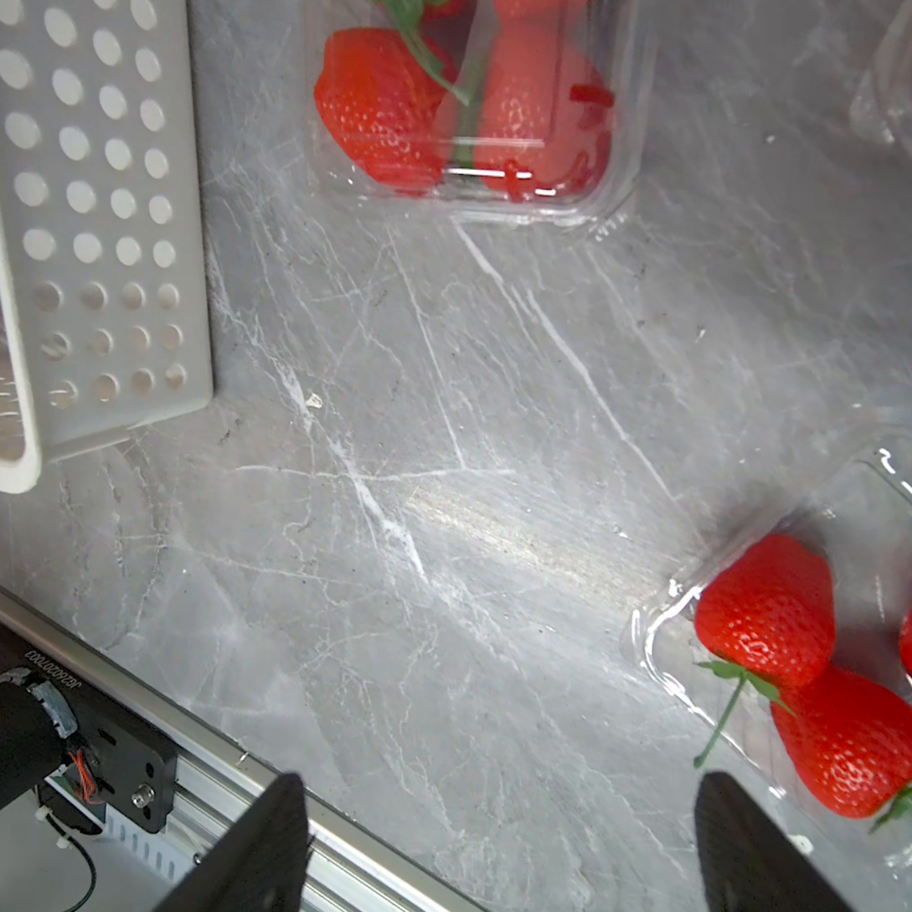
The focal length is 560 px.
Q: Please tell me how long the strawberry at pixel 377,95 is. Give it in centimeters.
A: I'd say 4.9 centimeters.
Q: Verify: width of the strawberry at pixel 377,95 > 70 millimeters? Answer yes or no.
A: No.
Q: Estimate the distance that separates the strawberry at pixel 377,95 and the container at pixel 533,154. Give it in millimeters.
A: 49 millimeters
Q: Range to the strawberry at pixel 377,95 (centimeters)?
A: The strawberry at pixel 377,95 sits about 15.7 centimeters away.
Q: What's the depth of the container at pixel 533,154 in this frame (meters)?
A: The camera is 0.147 meters from the container at pixel 533,154.
